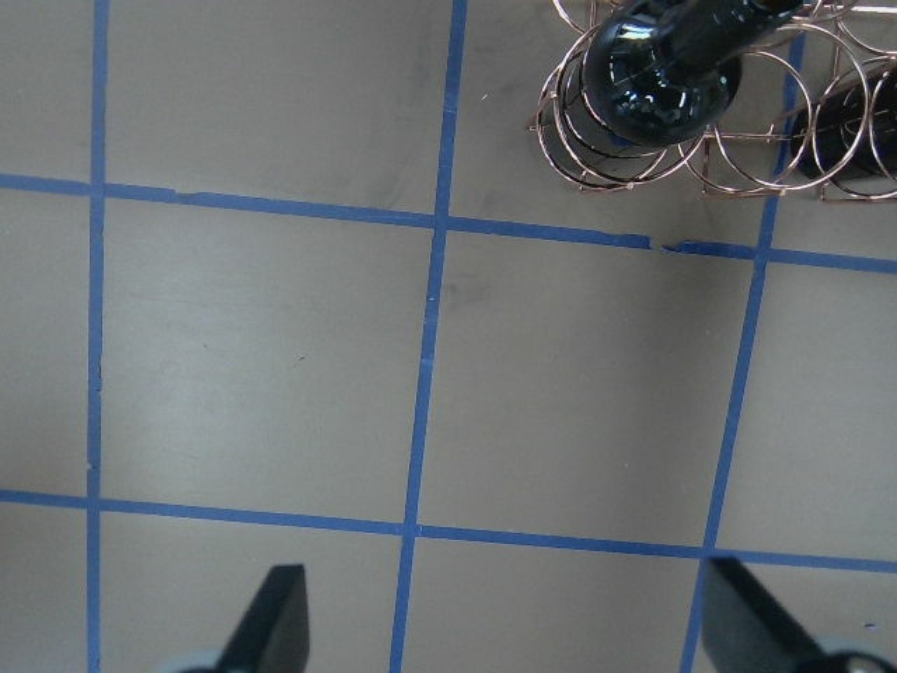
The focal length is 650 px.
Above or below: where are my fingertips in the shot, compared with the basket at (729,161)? Below
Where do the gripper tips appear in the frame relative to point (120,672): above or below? Above
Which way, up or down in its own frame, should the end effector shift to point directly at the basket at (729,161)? Up
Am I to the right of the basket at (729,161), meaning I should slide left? No
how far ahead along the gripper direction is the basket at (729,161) 29.3 cm
